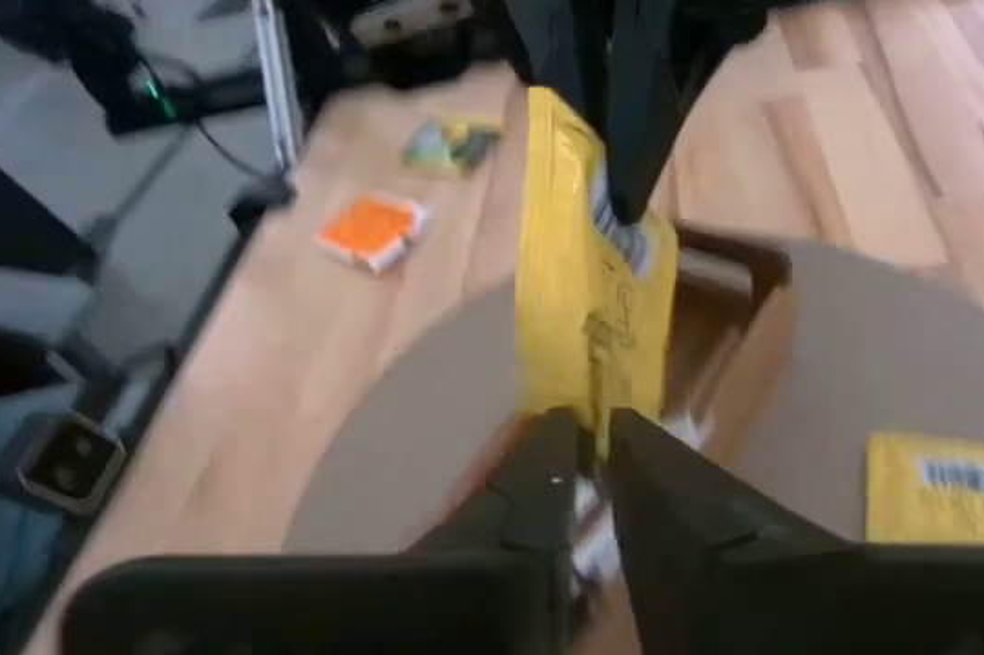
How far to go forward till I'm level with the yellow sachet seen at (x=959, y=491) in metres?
0.099
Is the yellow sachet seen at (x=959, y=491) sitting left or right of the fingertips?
right
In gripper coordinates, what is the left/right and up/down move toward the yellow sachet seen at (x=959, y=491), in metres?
right by 0.155 and down by 0.085
